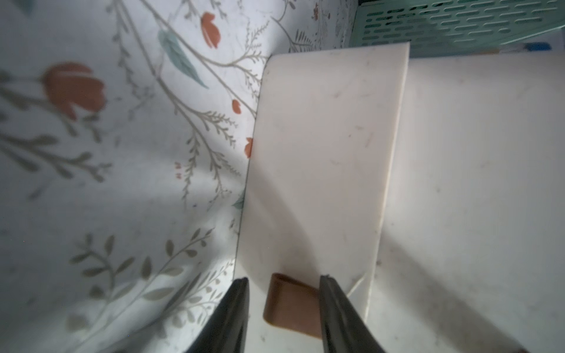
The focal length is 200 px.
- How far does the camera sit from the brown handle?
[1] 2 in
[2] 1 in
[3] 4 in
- 3
